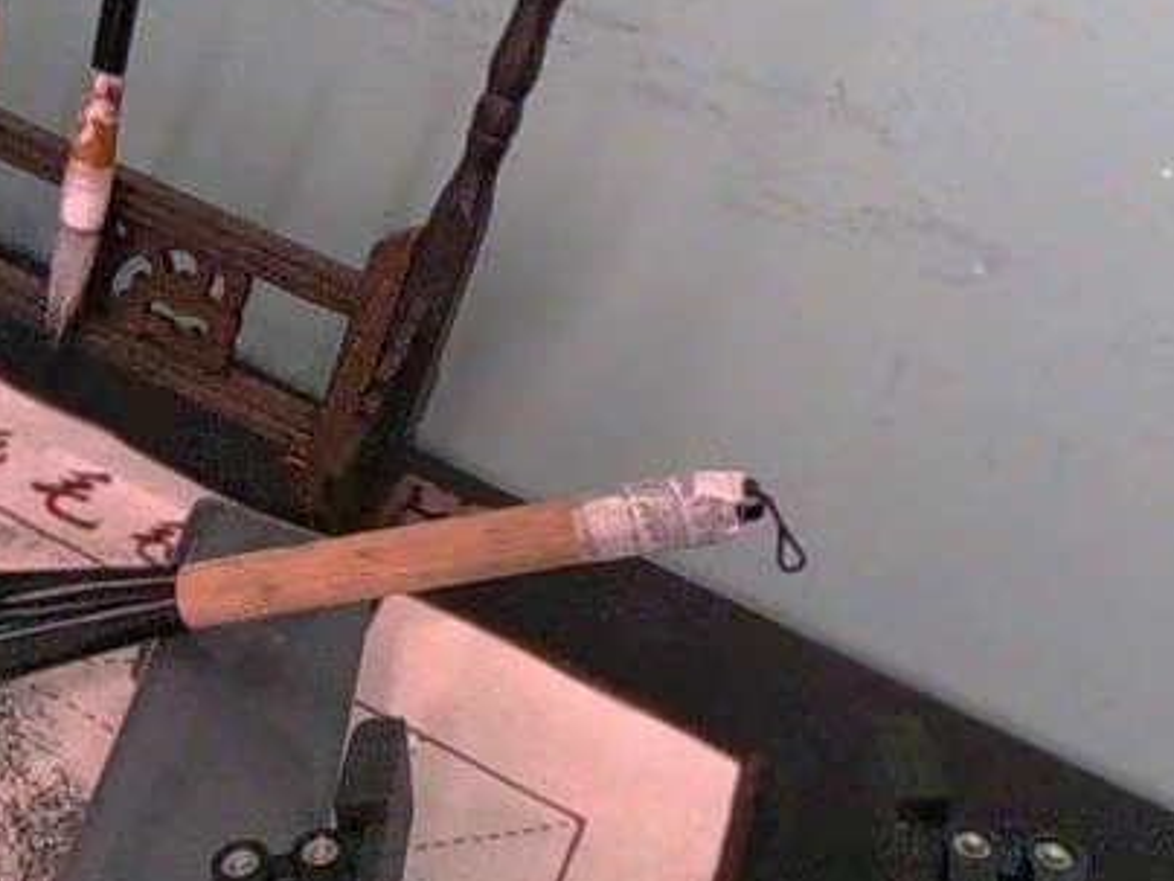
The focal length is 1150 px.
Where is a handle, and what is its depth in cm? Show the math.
Pixel: (698, 507)
Edge pixels: (178, 602), (750, 499)
Size in the image = sqrt((750 - 178)^2 + (602 - 499)^2) = 581 px
Actual size ≈ 11.4 cm
Depth = focal length * actual size / size in the image = 1150 * 11.4 / 581 = 22.6 cm
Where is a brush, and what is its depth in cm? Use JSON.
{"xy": [91, 149], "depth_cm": 30.6}
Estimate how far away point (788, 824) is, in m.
0.349
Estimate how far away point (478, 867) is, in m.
0.292
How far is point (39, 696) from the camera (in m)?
0.288
